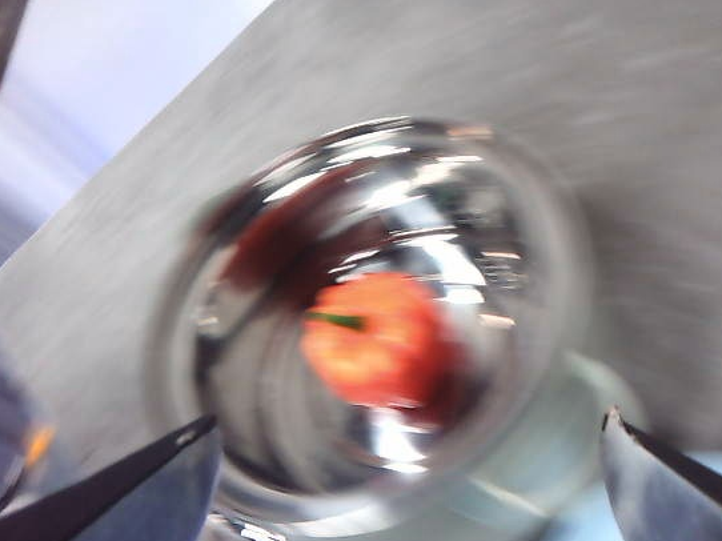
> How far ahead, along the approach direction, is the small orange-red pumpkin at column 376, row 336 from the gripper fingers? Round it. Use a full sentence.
The forward offset of the small orange-red pumpkin at column 376, row 336 from the gripper's fingertips along the gripper's axis is 7 inches.
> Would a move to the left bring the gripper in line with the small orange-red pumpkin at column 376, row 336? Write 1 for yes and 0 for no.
1
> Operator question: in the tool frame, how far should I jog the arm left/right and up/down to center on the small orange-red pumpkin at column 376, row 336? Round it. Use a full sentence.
The alignment correction needed for the small orange-red pumpkin at column 376, row 336 in the gripper frame is 1 inch to the left and 2 inches down.
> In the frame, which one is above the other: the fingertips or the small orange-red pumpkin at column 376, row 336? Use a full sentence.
In the frame, the small orange-red pumpkin at column 376, row 336 is above the fingertips.
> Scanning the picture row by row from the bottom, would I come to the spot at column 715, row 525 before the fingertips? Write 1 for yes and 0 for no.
1.
